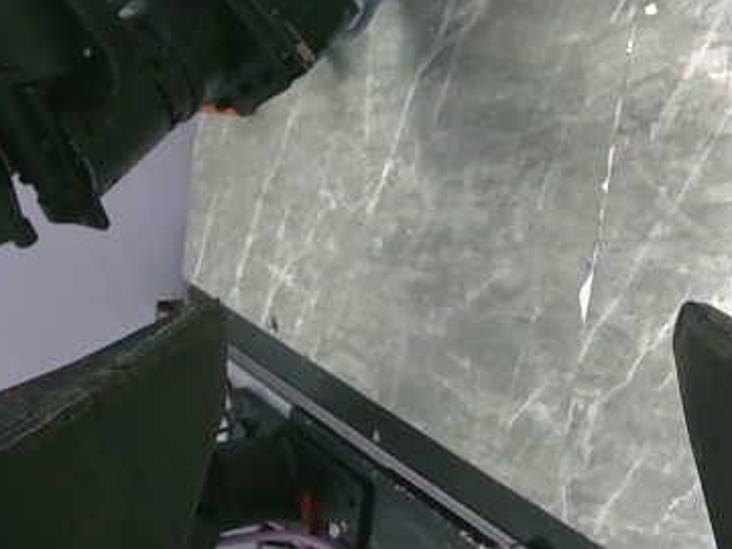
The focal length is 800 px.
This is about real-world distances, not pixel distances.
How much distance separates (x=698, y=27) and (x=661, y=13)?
0.02 meters

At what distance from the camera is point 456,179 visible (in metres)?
0.47

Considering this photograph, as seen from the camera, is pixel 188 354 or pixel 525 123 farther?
pixel 525 123

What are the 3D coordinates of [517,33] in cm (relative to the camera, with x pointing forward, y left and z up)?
(42.1, -8.2, 13.1)

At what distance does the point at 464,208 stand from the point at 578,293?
98mm

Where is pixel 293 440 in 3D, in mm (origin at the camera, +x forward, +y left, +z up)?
(603, 51, -120)

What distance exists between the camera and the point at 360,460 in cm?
54.7

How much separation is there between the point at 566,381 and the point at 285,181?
12.55 inches

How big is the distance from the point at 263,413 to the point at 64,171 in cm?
34.9

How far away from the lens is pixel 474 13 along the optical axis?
17.73 inches

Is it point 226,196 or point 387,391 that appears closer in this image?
point 387,391

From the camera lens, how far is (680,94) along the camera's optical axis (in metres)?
0.34

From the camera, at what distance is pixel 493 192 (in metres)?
0.44

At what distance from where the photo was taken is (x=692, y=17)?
1.085ft

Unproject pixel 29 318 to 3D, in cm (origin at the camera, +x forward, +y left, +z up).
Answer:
(77.7, 30.3, -3.8)

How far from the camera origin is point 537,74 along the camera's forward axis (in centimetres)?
41.0

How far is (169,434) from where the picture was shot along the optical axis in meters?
0.13

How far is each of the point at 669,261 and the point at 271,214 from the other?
38.0 cm

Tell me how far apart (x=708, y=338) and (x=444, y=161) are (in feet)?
1.19

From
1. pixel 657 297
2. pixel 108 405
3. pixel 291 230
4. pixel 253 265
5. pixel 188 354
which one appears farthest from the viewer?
pixel 253 265

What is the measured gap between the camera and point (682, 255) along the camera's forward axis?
0.34m

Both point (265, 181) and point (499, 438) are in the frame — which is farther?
point (265, 181)

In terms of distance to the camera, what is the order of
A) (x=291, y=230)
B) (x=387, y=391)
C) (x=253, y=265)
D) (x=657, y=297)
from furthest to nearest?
1. (x=253, y=265)
2. (x=291, y=230)
3. (x=387, y=391)
4. (x=657, y=297)
